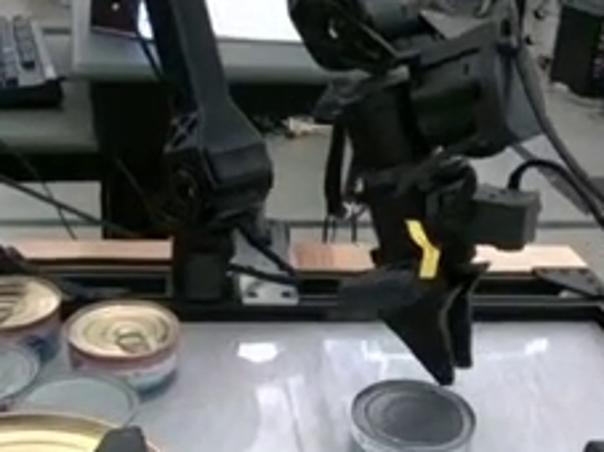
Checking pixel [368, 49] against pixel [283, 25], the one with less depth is pixel [368, 49].
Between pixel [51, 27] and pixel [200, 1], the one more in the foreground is pixel [200, 1].
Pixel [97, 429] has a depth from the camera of 0.227 m.
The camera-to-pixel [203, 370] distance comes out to 0.699 m.
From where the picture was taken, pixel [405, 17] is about 0.581 m away.
